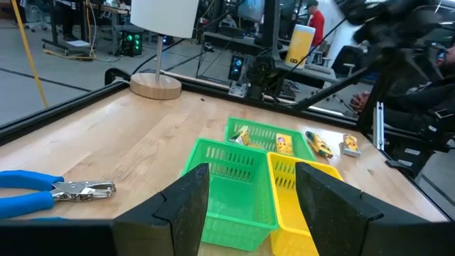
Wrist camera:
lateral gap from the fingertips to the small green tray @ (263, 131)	right by 58 millimetres
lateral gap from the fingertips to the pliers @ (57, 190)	left by 208 millimetres
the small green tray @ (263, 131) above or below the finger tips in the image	above
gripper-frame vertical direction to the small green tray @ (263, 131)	down
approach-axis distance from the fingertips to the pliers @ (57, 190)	125 millimetres
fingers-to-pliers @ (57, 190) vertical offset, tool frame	down by 99 millimetres
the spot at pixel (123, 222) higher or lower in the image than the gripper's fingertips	lower
